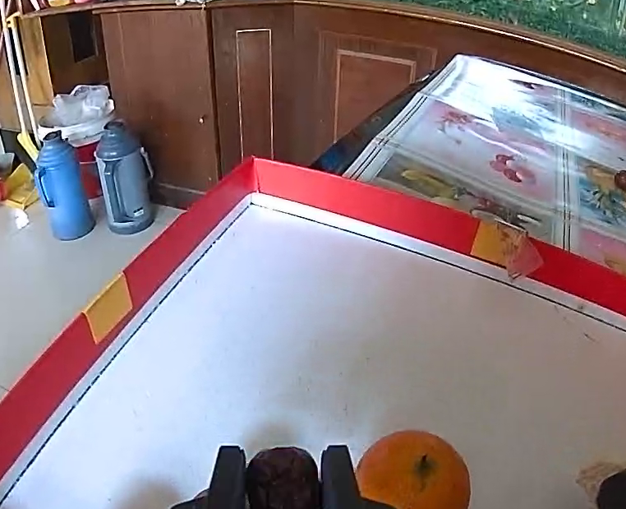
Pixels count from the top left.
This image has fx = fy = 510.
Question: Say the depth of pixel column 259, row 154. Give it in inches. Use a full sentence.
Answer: Pixel column 259, row 154 appears at a camera distance of 61.6 in.

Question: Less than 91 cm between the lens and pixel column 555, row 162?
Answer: yes

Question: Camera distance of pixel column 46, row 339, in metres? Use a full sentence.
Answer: Pixel column 46, row 339 lies at roughly 1.180 m from the camera.

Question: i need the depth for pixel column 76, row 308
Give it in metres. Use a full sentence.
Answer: Pixel column 76, row 308 is at a depth of 1.281 m.

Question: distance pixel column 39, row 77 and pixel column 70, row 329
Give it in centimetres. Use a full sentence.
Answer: distance from pixel column 39, row 77 to pixel column 70, row 329 is roughly 192.4 cm

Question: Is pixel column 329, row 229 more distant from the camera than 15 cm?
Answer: yes

